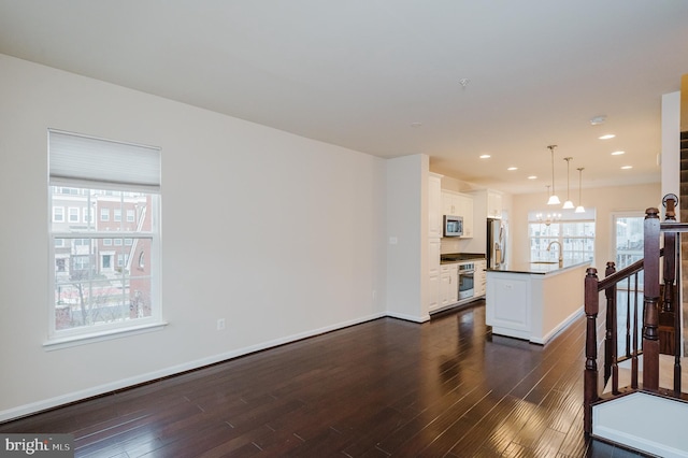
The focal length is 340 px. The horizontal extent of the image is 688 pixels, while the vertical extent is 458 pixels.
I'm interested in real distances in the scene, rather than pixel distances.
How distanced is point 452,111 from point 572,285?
4040 mm

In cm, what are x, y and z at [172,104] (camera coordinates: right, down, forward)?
(-171, -124, 336)

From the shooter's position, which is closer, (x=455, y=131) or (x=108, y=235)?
(x=108, y=235)

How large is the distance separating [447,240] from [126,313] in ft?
20.4

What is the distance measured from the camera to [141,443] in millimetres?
2250

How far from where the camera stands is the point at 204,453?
2.15 metres

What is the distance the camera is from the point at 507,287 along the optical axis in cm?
471

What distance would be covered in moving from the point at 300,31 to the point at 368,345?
350cm

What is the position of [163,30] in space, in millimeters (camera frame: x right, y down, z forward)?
(-1186, -1306, 2217)

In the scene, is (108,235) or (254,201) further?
(254,201)

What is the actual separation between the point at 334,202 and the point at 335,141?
88 cm

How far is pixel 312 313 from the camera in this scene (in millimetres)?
4676

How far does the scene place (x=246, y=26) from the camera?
84.7 inches

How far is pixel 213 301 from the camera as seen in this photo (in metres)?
3.64

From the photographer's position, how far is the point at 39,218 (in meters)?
2.68

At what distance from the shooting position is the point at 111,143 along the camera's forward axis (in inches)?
119

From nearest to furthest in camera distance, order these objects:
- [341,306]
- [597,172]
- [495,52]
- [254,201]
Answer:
[495,52] < [254,201] < [341,306] < [597,172]

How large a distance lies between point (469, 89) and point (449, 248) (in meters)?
5.09

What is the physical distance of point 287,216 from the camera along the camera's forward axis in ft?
14.3

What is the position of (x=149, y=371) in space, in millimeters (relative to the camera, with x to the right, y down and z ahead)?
(-1842, 1352, 3195)

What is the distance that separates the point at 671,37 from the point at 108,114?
4314 mm

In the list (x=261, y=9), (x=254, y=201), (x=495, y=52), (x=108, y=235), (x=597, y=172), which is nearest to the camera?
(x=261, y=9)

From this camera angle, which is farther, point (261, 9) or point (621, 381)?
point (621, 381)
